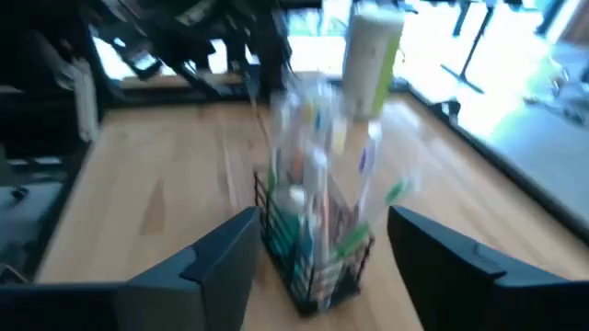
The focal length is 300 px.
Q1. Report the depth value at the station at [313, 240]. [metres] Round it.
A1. It's about 0.27 metres away.

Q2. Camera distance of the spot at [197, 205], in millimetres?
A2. About 440 millimetres from the camera.

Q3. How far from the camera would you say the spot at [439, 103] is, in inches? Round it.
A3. It's about 28 inches away.

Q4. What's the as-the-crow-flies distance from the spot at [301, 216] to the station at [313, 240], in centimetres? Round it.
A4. Straight line: 5 centimetres.

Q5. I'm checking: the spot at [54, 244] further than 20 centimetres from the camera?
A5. Yes.

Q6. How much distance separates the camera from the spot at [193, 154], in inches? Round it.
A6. The camera is 21 inches from the spot at [193, 154].

